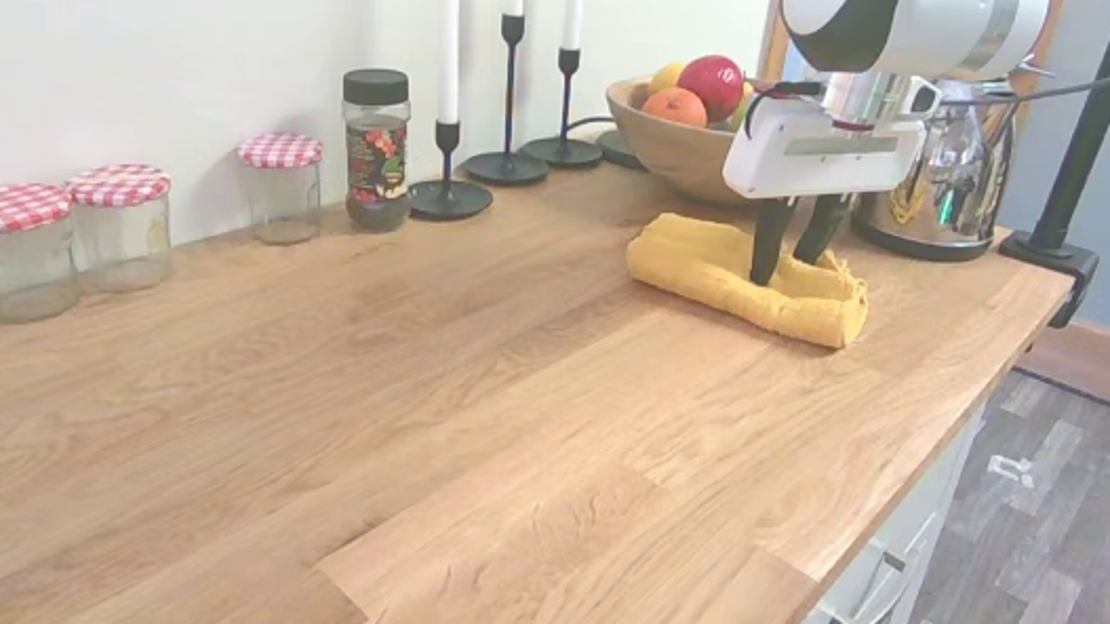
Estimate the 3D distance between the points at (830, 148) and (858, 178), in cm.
5.4
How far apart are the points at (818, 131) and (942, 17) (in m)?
0.160
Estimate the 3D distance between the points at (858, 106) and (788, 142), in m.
0.059
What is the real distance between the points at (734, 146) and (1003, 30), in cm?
20.5
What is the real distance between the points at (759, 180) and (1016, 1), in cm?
21.2
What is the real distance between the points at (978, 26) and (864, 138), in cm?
18.2
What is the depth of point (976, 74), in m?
0.575
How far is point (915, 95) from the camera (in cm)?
68.6
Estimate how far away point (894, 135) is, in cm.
73.0
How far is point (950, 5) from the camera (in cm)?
52.7
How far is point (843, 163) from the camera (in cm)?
71.2
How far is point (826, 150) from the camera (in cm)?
69.6
